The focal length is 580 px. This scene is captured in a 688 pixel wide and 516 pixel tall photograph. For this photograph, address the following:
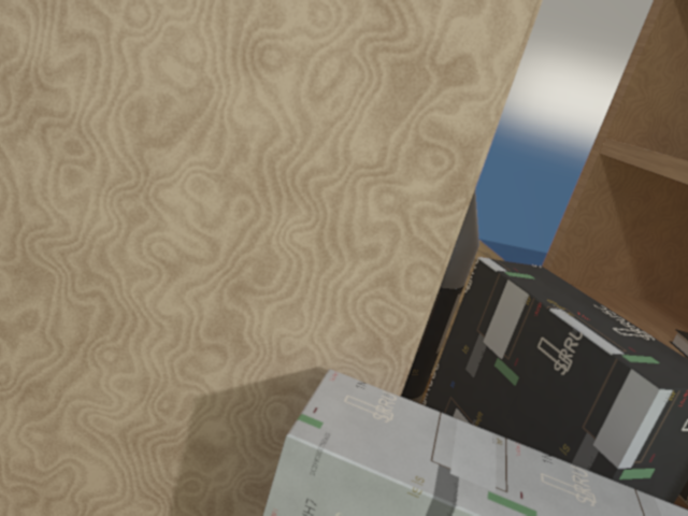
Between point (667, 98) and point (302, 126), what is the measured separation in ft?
1.36

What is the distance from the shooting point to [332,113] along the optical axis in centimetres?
25.3

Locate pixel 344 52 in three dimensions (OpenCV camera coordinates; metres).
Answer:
(0.000, -0.087, 0.245)

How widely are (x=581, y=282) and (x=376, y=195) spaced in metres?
0.39

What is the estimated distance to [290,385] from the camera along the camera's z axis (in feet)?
0.98

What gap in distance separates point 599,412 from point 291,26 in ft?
0.78

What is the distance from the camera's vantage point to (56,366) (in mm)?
287

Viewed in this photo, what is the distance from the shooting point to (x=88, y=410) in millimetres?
297

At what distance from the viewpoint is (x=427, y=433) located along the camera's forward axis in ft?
0.85

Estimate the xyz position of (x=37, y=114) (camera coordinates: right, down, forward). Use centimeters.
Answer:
(-13.2, -6.2, 24.5)

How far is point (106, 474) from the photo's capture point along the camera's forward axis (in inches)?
12.27

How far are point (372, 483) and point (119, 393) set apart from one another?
145 millimetres

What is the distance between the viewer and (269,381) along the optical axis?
0.976ft

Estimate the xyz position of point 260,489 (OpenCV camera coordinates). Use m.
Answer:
(-0.047, 0.129, 0.321)

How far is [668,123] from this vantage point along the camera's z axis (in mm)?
532

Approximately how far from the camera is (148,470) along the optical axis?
312mm
